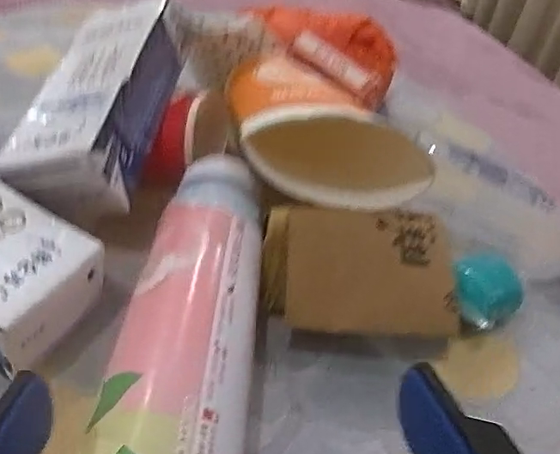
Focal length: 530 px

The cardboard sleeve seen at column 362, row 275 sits 22.5 cm from the camera.
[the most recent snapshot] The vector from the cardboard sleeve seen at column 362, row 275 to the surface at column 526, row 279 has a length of 15.4 cm.
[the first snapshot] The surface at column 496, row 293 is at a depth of 25.5 cm.
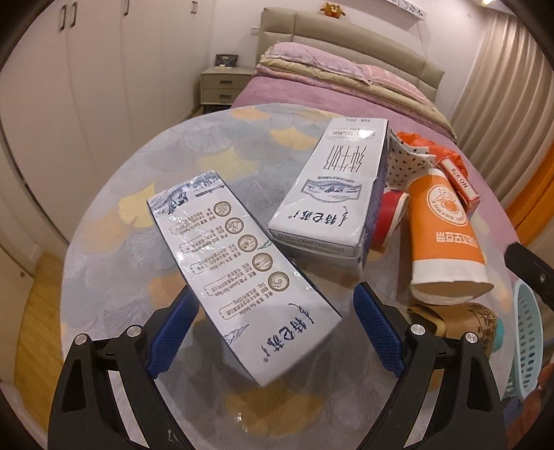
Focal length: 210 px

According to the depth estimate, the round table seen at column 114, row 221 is 15.3 cm from the camera.
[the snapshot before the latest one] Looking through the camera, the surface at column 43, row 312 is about 17.9 cm away.
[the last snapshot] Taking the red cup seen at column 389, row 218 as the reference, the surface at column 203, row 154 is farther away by 6.1 cm.
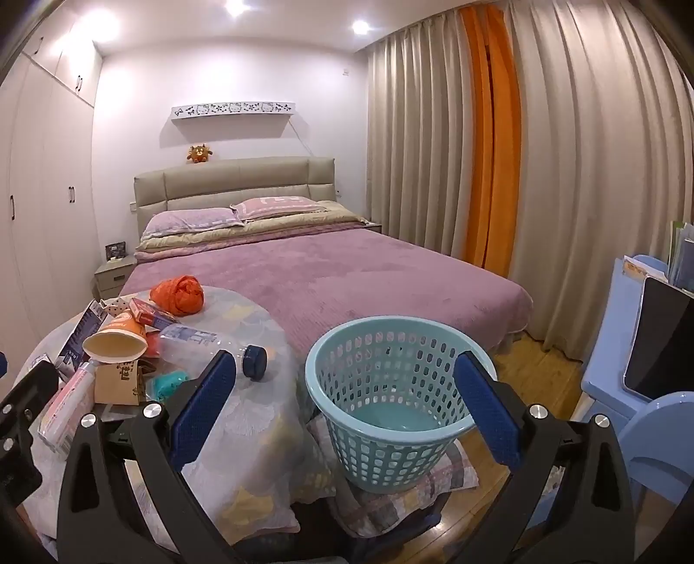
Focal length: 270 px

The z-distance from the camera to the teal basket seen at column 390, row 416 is 47.1 cm.
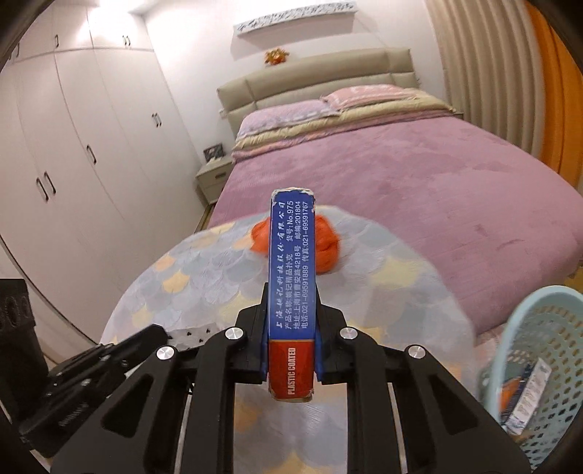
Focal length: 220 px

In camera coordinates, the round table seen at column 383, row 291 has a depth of 22.4 cm.
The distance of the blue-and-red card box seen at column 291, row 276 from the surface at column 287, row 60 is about 225.6 cm.
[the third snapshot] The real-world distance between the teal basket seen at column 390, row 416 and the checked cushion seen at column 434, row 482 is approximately 16.3 cm.
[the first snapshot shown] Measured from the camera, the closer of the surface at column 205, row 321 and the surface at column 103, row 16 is the surface at column 205, row 321.
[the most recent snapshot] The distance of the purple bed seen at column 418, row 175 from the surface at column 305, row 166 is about 52.4 cm.
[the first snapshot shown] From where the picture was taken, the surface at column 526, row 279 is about 31.5 cm away.
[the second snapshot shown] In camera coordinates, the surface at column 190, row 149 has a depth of 21.4 cm.
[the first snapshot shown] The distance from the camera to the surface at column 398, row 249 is 23.4 cm.
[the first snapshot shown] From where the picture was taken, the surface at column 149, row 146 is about 25.6 cm away.
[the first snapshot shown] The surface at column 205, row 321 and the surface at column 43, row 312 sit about 6.2 cm from each other.
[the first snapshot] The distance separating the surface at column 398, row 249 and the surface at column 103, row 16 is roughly 21.9 cm.
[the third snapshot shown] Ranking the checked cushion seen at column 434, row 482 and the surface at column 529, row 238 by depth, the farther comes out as the surface at column 529, row 238.
